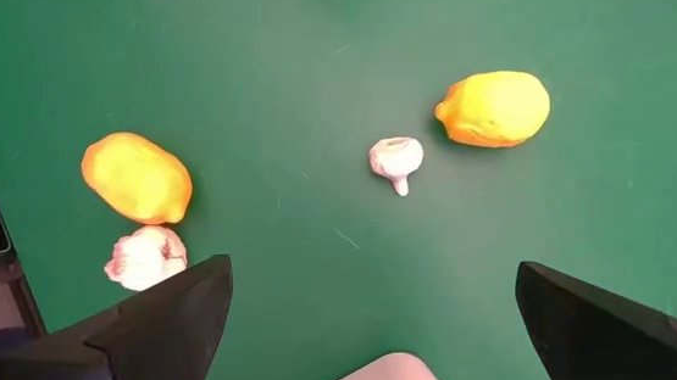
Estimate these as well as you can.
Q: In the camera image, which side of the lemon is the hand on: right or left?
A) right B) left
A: B
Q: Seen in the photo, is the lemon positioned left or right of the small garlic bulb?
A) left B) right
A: B
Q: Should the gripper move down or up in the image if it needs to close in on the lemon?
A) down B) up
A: B
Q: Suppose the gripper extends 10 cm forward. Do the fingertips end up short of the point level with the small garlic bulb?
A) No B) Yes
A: B
